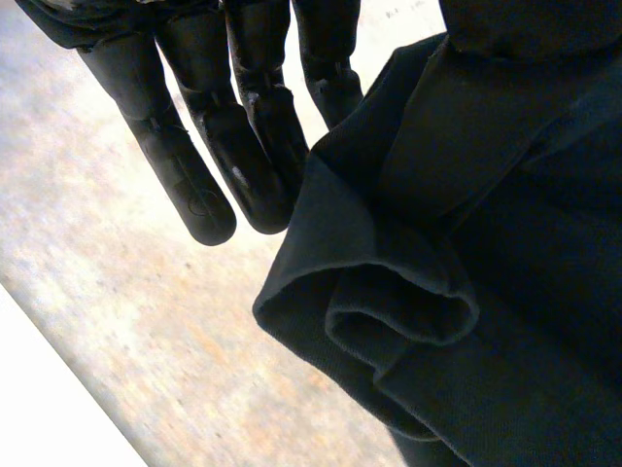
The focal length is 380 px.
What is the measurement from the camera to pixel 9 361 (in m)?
0.716

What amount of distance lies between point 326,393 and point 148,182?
55.7 cm

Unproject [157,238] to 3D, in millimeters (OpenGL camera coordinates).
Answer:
(-314, -4, -778)

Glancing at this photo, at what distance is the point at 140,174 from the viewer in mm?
806

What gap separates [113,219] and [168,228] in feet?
0.391

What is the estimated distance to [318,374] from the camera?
0.701 meters

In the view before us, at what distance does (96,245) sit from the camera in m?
0.776

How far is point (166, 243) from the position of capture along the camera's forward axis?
2.542 feet

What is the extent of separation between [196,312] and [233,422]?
0.213 meters

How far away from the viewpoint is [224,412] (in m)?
0.695

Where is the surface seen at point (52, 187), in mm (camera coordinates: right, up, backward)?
(-547, 104, -798)

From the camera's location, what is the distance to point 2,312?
738 millimetres

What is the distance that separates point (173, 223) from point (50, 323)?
12.15 inches

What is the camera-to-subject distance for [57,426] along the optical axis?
2.240 ft

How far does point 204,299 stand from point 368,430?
39.0cm

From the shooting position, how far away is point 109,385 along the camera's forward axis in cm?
71.7

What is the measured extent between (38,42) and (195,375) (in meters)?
0.842

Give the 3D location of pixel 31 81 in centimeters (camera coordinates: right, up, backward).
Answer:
(-63.4, 35.2, -85.5)
